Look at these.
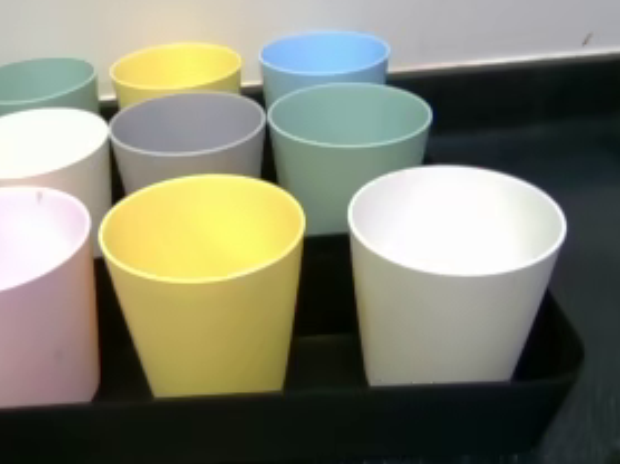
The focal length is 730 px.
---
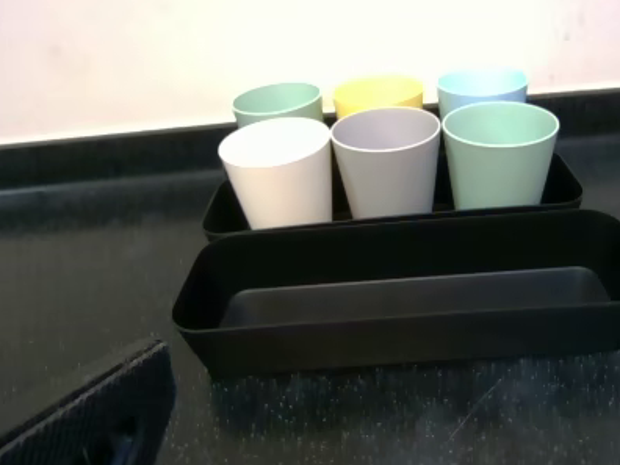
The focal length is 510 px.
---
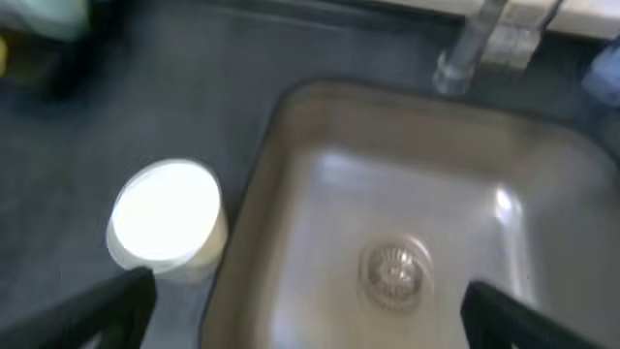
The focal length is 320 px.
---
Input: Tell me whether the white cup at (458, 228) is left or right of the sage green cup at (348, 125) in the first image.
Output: Right
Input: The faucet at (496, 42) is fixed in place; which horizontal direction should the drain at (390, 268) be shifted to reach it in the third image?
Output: Right
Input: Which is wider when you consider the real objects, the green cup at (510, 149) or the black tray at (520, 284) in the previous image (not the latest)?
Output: The black tray
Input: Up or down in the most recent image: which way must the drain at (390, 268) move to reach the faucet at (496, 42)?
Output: Up
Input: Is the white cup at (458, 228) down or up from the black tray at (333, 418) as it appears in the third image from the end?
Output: Up
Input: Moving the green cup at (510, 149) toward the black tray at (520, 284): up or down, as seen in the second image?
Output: Down
